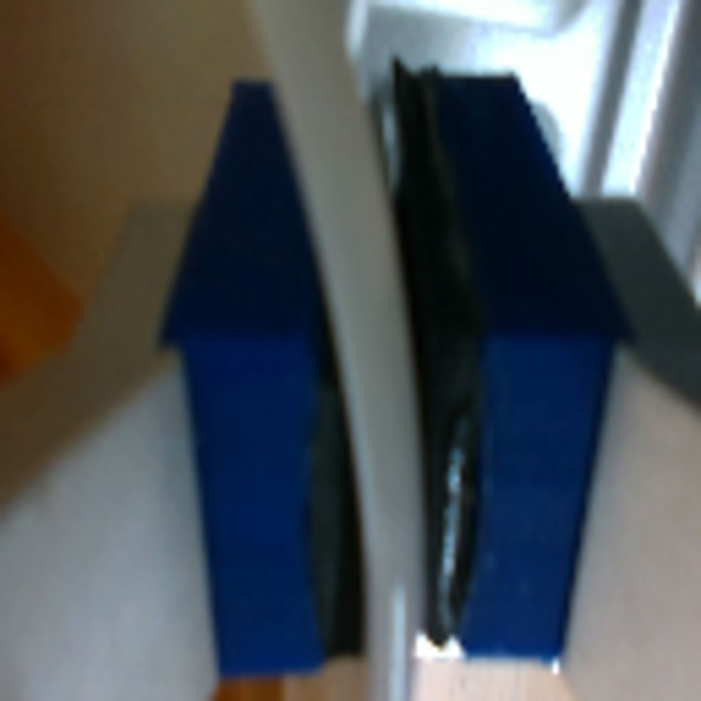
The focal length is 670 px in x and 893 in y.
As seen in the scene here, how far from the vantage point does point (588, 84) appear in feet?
0.729

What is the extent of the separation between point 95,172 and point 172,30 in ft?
0.137

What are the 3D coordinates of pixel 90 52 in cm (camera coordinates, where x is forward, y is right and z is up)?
(20.2, -7.7, 6.6)

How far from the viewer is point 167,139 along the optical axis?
21.1cm

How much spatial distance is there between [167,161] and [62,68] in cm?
3.5

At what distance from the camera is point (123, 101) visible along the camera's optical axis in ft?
0.681

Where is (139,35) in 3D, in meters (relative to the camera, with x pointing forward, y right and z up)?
(0.202, -0.063, 0.069)

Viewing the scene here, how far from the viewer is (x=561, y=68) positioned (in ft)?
0.722

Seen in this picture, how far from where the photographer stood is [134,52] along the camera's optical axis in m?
0.203

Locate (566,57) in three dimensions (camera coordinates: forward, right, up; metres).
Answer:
(0.219, 0.069, 0.070)

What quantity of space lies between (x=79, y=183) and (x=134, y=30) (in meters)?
0.040

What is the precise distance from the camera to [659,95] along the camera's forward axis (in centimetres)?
22.4

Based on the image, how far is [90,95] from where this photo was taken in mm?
207

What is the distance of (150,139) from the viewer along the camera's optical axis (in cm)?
21.1

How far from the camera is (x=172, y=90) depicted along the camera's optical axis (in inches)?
8.16
